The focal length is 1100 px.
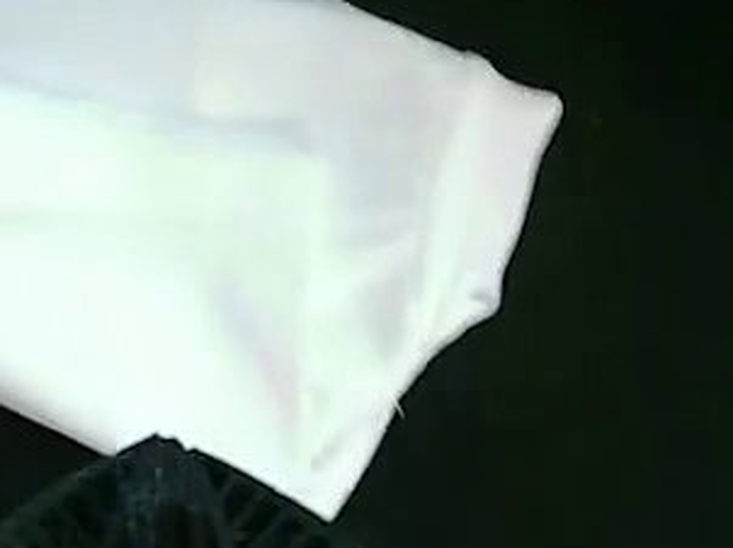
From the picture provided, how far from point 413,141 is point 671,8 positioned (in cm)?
7.9

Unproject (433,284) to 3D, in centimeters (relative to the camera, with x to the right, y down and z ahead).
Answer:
(1.7, 0.3, 29.1)

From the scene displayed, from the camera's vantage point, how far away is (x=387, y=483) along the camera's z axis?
0.293 meters

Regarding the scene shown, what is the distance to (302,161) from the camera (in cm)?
28.2

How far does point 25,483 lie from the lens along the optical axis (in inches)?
10.85

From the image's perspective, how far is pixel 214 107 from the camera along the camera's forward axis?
0.909 feet

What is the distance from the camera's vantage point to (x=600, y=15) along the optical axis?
12.01 inches

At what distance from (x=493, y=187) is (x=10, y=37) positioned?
12.9 cm

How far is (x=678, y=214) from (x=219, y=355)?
12.9 cm

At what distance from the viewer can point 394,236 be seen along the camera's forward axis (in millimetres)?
288

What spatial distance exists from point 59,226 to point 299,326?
0.065 meters

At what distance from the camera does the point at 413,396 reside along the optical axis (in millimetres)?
294

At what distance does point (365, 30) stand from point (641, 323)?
10.7 centimetres

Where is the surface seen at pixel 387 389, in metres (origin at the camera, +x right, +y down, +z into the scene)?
(0.005, 0.030, 0.290)

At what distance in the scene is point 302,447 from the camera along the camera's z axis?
11.00 inches

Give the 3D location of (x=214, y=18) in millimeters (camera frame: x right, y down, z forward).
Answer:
(-39, -65, 280)

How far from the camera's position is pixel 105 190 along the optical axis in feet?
0.868
